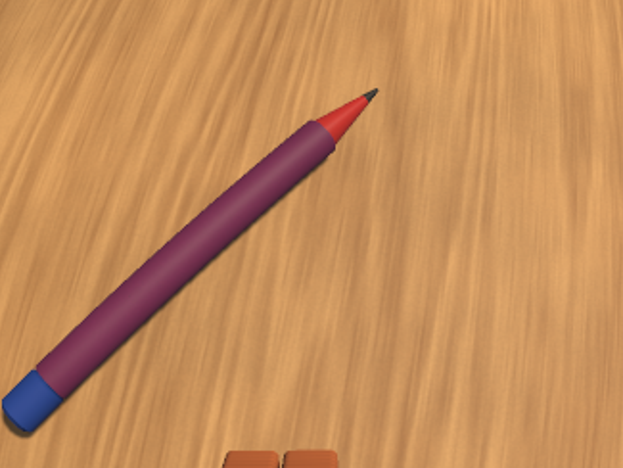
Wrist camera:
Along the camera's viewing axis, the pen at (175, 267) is 13.8 centimeters out.
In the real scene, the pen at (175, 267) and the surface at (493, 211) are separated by 8.1 centimeters, point to point.
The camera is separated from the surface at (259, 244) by 15.1 centimeters.
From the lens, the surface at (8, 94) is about 16.7 centimeters away.
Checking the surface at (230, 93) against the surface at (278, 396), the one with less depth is the surface at (278, 396).
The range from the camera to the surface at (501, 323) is 14.6 centimeters.
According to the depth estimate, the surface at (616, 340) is 14.6 centimeters from the camera.
